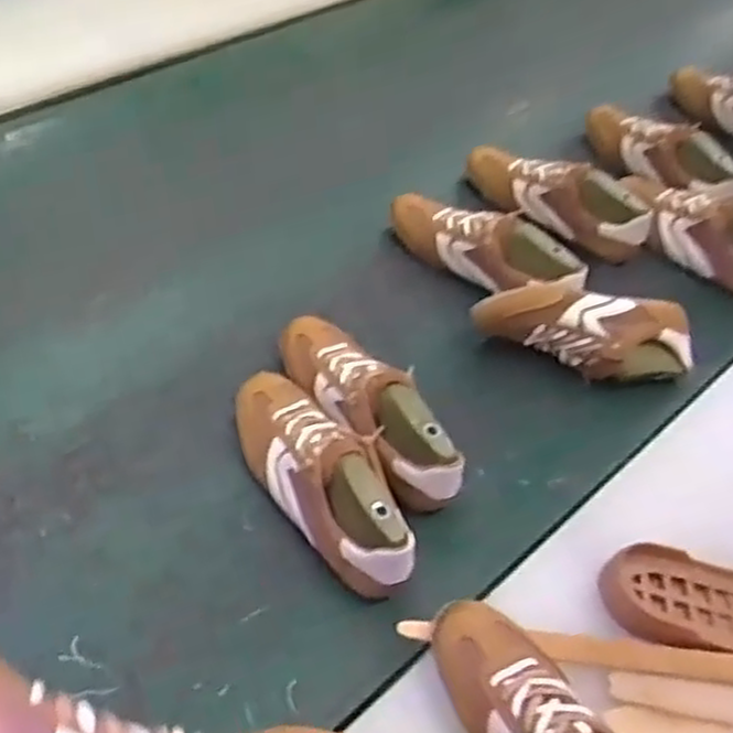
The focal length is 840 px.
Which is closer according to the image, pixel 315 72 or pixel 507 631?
pixel 507 631

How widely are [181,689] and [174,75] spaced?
879 mm

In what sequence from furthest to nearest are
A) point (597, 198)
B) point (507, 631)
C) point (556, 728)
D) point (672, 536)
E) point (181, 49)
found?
point (672, 536), point (181, 49), point (597, 198), point (507, 631), point (556, 728)

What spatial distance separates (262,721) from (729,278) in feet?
2.87

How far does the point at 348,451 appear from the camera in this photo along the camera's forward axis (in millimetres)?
751

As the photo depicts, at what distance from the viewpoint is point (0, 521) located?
2.387 feet

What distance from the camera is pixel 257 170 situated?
3.822ft

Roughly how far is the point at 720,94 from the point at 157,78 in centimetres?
92.9

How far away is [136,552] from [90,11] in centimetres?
96.5

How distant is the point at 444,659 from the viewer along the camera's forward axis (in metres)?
0.65

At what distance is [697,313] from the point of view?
1237 mm

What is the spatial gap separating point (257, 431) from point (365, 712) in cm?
27.7

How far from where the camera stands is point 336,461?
0.74 metres

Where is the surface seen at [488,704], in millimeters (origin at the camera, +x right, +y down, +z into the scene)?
(87, 245, 625)

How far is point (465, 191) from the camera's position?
1.24 meters

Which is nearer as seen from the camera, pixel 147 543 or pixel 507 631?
pixel 507 631

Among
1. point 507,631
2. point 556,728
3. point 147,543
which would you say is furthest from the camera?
point 147,543

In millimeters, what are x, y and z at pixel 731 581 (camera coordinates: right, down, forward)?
(312, 185, 765)

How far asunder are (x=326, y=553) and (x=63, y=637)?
0.23m

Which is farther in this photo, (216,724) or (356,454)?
(356,454)

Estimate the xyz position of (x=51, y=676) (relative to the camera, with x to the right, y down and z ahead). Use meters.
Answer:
(-0.255, 0.251, 0.659)

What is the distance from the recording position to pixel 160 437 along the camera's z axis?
0.82 meters

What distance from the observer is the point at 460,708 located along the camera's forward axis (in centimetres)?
63.9
